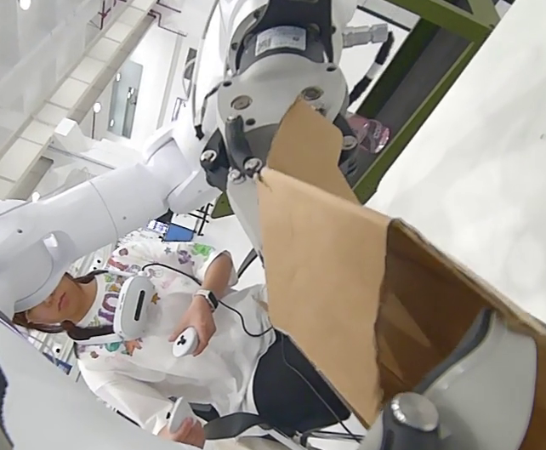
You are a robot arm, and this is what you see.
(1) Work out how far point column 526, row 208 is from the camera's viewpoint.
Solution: 0.37 meters.
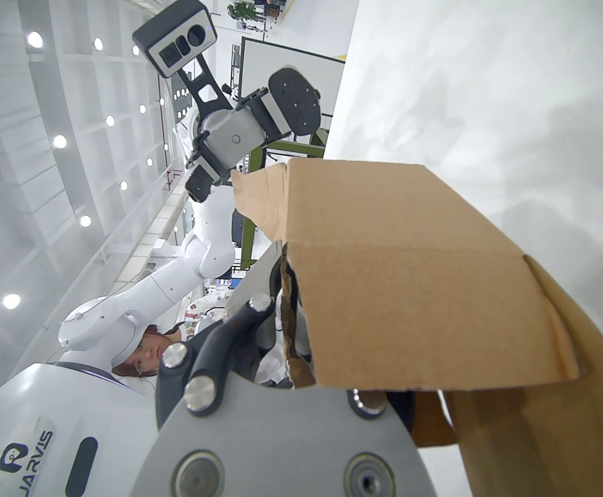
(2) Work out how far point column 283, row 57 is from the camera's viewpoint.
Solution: 1.23 meters.
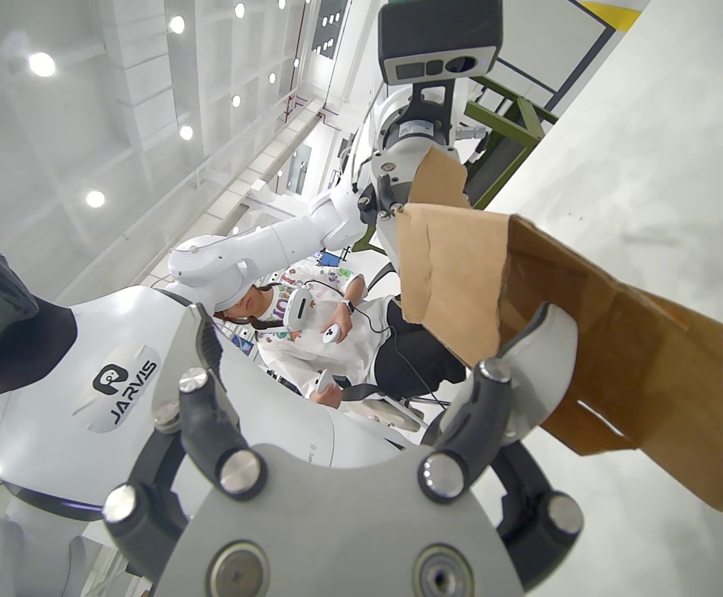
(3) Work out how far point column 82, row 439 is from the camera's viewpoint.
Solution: 0.26 meters.
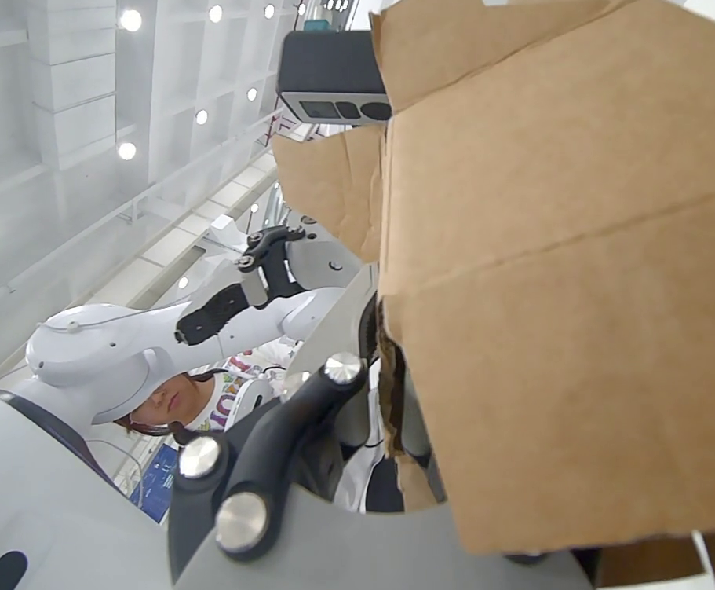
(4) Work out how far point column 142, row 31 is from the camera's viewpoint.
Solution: 4.06 meters.
